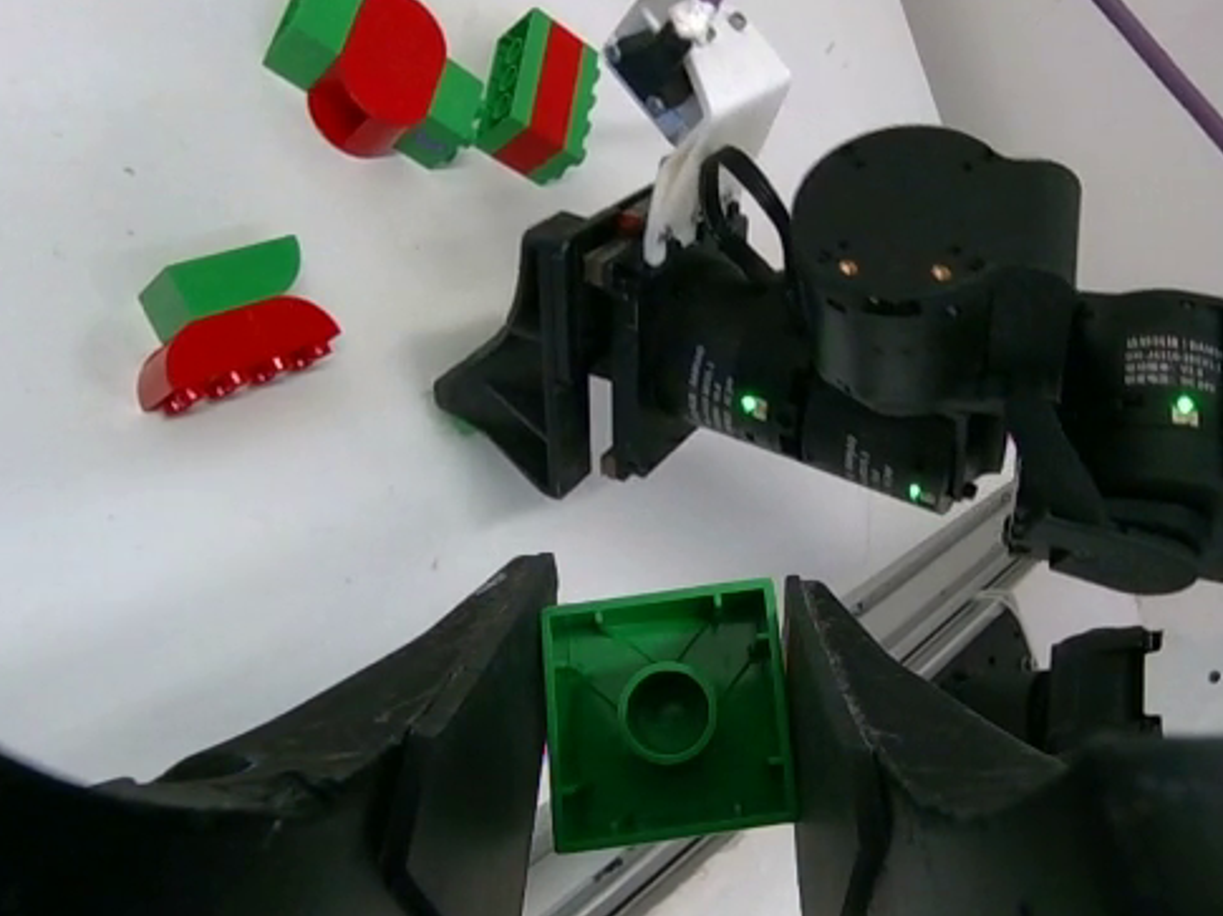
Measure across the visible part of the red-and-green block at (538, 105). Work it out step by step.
Physical span: about 7.1 cm
Edge pixels: (523, 174), (557, 21)
Apparent span = sqrt((557 - 523)^2 + (174 - 21)^2) = 157 px
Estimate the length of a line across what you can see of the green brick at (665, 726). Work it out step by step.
Physical span: about 3.1 cm
Edge pixels: (651, 595), (678, 836)
Apparent span = sqrt((678 - 651)^2 + (836 - 595)^2) = 243 px
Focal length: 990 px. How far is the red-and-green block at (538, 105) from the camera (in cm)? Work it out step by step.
Distance from the camera = focal length * physical span / apparent span = 990 * 7.1 / 157 = 44.8 cm
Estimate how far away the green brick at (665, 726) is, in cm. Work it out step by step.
Distance from the camera = focal length * physical span / apparent span = 990 * 3.1 / 243 = 12.6 cm
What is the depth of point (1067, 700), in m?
0.535
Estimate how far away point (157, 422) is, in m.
0.336
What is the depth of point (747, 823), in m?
0.128
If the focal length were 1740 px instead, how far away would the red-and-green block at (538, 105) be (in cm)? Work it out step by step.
Distance from the camera = focal length * physical span / apparent span = 1740 * 7.1 / 157 = 78.7 cm
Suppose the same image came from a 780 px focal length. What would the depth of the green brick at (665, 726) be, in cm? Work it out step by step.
Distance from the camera = focal length * physical span / apparent span = 780 * 3.1 / 243 = 10.0 cm
